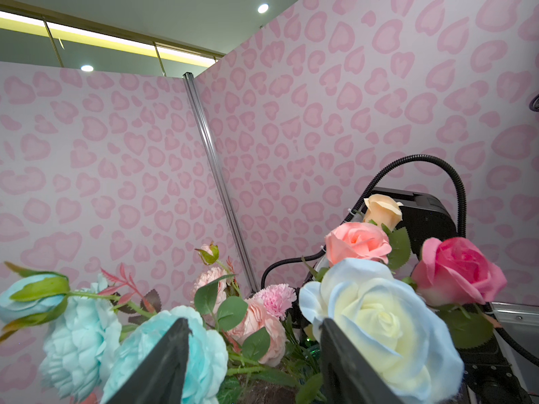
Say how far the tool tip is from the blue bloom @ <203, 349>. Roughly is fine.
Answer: 3 inches.
